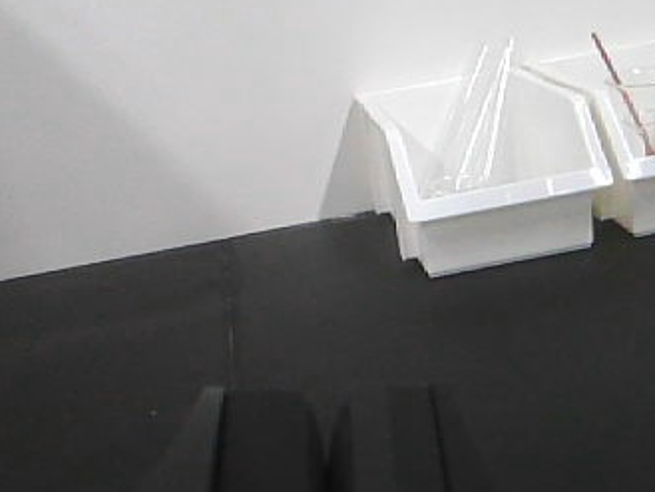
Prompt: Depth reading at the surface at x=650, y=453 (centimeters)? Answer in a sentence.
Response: From the lens, the surface at x=650, y=453 is about 48.1cm away.

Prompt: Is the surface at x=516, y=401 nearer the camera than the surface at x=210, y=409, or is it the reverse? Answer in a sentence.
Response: In the comparison between the surface at x=516, y=401 and the surface at x=210, y=409, the closer to the camera is the surface at x=210, y=409.

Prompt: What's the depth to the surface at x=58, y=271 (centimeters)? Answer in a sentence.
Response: The depth of the surface at x=58, y=271 is 92.0cm.

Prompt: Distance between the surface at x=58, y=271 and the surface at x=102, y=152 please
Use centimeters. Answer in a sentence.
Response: In the real scene, the surface at x=58, y=271 and the surface at x=102, y=152 are separated by 11.9cm, point to point.

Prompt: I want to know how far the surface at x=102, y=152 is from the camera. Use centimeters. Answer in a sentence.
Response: The camera sees the surface at x=102, y=152 at a depth of 90.6cm.

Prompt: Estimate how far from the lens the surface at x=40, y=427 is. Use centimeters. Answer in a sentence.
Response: The depth of the surface at x=40, y=427 is 62.2cm.

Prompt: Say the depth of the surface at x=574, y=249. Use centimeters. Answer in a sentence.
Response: The camera's distance to the surface at x=574, y=249 comes out to 75.3cm.

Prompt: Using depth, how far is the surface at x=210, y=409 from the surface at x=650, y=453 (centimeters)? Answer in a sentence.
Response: The direct distance between the surface at x=210, y=409 and the surface at x=650, y=453 works out to 41.2cm.

